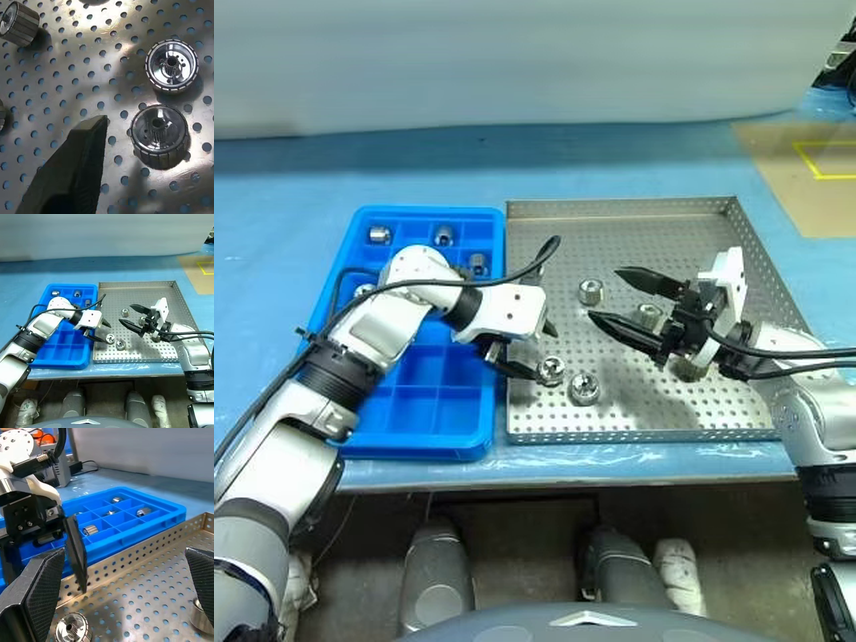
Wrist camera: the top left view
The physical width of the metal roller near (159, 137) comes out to 3.6 centimeters.
